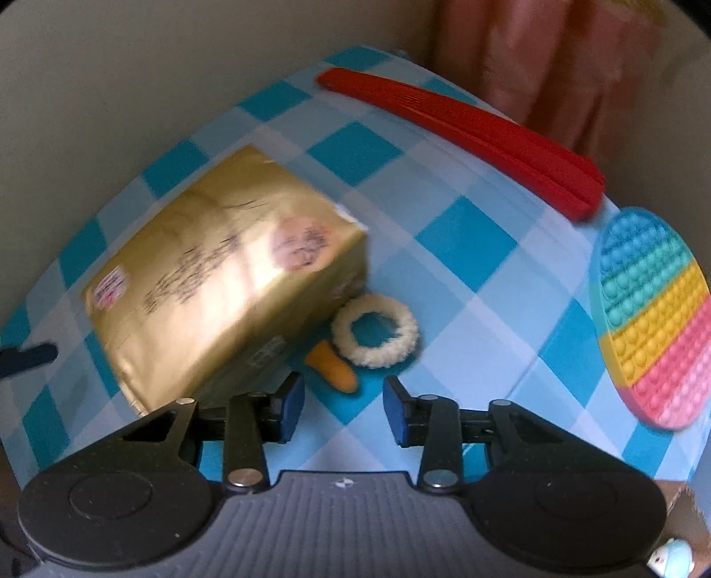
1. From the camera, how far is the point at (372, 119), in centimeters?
Approximately 25.0 cm.
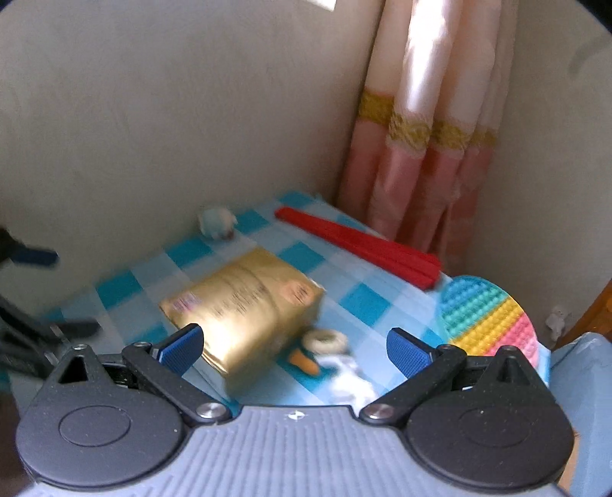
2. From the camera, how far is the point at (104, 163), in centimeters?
Approximately 23.8 cm.
